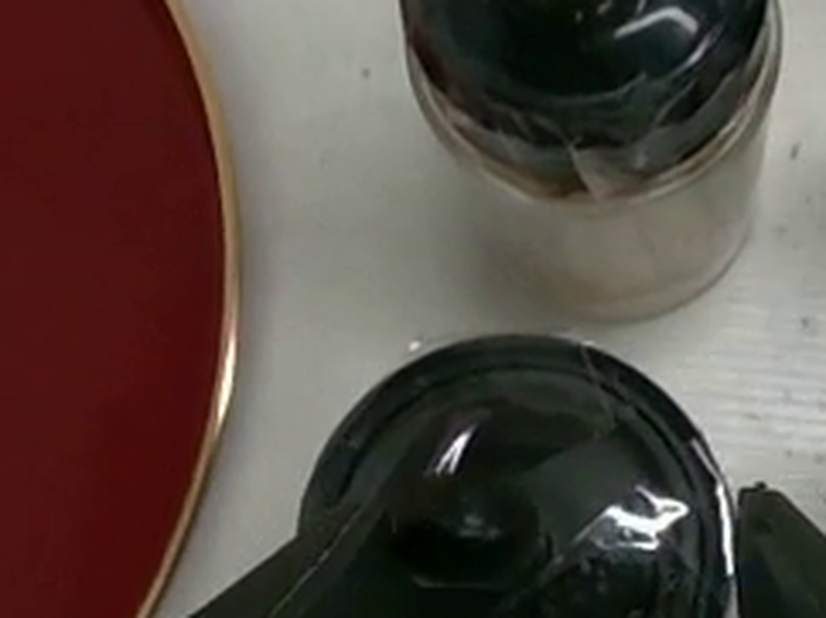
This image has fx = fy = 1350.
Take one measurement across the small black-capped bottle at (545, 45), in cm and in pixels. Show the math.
Real size ≈ 5.8 cm
Edge pixels: (409, 68), (776, 7)
Size in the image = √((776 − 409)² + (68 − 7)²) = 372 px
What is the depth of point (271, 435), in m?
0.303
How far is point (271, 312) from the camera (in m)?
0.309
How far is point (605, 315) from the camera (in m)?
0.295
